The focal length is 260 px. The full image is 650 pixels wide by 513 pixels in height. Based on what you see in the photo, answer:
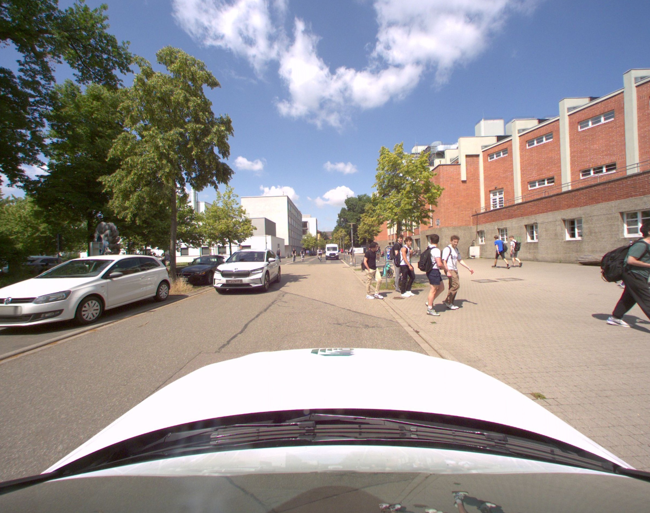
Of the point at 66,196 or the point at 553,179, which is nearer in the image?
the point at 66,196

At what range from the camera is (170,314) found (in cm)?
672

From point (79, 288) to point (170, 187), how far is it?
3906 millimetres

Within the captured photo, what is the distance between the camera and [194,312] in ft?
22.7

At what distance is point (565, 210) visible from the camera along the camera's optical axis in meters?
14.9

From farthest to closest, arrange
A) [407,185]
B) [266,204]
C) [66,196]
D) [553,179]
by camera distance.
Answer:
[266,204] → [553,179] → [66,196] → [407,185]

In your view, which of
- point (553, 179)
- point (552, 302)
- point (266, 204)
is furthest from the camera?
point (266, 204)

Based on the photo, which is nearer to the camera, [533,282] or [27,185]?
[533,282]

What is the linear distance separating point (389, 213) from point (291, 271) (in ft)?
33.5

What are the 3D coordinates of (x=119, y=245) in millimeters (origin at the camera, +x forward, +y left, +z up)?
(13824, 10715, 569)

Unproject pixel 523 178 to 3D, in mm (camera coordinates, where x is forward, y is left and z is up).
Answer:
(21363, -16367, 6386)

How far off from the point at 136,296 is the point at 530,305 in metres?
9.79

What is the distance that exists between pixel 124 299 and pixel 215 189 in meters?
5.91

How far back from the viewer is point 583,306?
5.69 meters

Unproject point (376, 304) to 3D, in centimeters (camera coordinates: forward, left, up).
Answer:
(721, -141, -129)

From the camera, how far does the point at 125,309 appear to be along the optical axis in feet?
23.9

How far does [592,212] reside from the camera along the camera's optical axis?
13.3 m

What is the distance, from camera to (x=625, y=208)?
11.8m

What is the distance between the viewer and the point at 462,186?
24.6 m

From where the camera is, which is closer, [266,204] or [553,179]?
[553,179]

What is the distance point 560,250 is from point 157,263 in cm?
2036

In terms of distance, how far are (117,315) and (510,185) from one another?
89.8ft

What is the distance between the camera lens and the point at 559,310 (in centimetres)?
556
